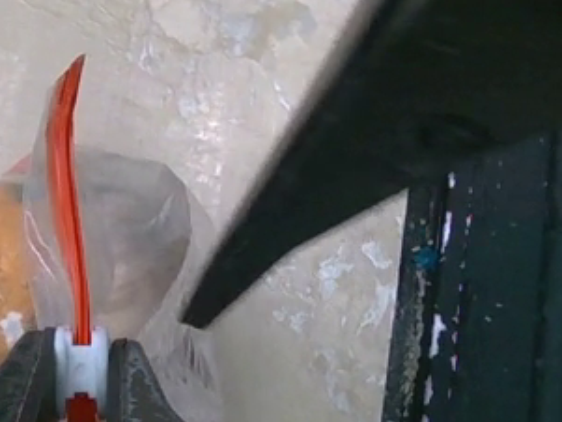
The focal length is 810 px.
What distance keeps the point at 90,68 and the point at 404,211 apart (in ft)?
0.534

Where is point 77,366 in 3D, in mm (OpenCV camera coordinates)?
(-34, 26, 132)

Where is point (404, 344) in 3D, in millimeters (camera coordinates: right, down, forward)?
(49, 56, 353)

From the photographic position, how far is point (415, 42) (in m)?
0.077

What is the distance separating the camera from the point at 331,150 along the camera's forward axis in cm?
9.9

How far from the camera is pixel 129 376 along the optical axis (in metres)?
0.116

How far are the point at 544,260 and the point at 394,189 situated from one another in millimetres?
276

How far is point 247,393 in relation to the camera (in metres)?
0.344

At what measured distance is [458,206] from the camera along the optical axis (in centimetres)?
37.0

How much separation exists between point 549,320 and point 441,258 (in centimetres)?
4.8

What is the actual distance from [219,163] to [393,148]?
28.2cm

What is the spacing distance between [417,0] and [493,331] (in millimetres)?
296

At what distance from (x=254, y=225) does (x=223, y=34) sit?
0.957 feet

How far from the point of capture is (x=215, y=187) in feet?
1.216

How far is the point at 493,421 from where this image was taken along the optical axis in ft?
1.122

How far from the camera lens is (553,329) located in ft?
1.151

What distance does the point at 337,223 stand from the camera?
0.112 metres

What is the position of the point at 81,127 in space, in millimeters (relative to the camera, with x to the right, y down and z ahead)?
(-96, -40, 376)
